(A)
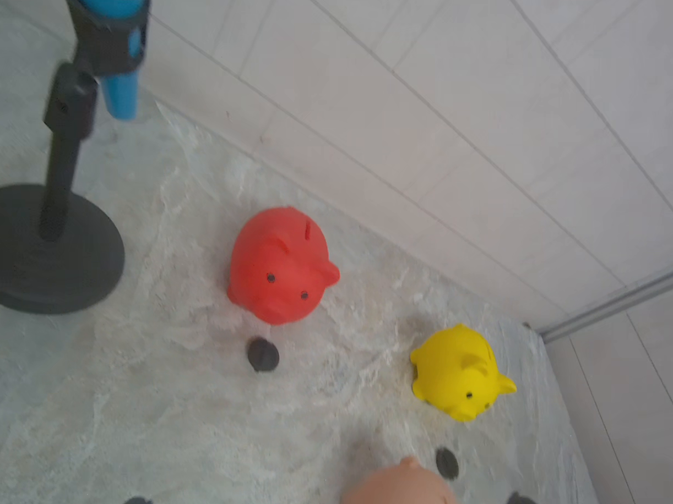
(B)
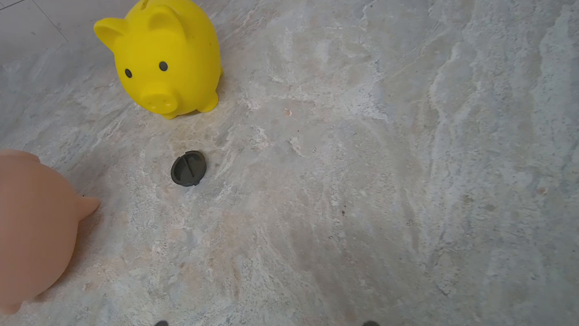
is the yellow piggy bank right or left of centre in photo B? Left
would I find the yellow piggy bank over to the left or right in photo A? Right
